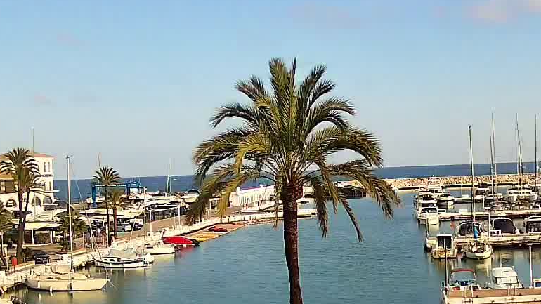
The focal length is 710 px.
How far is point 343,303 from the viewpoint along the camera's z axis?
144ft

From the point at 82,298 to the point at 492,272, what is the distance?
27618 mm

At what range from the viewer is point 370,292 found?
155ft

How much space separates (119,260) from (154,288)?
32.6ft

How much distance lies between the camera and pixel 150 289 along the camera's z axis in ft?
172

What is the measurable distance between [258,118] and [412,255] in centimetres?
5150

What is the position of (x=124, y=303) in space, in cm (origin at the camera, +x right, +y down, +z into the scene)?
(-930, 990, 4773)

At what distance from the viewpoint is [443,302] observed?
39815 millimetres

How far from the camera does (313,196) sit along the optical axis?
1599 centimetres

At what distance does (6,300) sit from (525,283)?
1330 inches

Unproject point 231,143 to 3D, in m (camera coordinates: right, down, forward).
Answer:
(-0.76, -0.17, 14.99)

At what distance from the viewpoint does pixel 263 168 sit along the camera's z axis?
49.9ft

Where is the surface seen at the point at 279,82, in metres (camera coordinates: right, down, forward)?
(0.24, -1.47, 15.12)

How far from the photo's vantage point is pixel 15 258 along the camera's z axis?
6125 cm

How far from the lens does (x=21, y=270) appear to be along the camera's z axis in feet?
181

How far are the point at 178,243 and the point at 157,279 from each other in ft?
61.1

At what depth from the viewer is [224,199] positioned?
46.9 ft
